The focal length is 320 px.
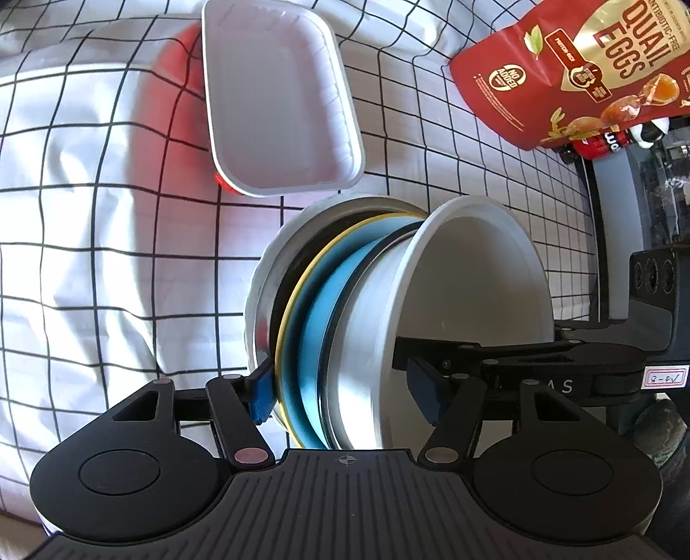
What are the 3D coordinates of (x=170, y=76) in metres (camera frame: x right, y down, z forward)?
(-0.117, -0.139, 0.159)

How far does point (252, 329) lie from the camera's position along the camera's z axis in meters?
0.166

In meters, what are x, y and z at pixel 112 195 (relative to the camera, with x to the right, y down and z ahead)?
(-0.136, -0.051, 0.148)

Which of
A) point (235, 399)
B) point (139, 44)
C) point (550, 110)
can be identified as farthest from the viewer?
point (550, 110)

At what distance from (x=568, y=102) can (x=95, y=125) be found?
43.9 centimetres

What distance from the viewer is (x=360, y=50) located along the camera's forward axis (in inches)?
10.65

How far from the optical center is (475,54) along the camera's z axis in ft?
0.900

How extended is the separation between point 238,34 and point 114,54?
0.116 m

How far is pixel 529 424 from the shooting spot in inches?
2.52

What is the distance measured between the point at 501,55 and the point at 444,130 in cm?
11.7

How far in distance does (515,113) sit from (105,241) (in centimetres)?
42.2

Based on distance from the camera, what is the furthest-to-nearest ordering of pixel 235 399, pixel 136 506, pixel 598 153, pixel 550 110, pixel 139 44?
pixel 598 153 > pixel 550 110 > pixel 139 44 > pixel 235 399 > pixel 136 506

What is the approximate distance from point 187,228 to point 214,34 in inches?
6.59

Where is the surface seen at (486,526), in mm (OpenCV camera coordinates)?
(23, 40, 38)

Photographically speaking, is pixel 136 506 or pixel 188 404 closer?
pixel 136 506

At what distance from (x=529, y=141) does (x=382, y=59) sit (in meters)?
0.235

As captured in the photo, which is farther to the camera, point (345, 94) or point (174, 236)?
point (345, 94)

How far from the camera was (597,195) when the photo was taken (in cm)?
46.0

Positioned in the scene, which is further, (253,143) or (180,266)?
(253,143)

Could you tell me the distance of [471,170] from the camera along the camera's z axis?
0.334m

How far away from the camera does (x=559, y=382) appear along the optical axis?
4.38 inches

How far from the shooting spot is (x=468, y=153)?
0.334m

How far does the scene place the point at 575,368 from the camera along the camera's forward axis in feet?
0.350
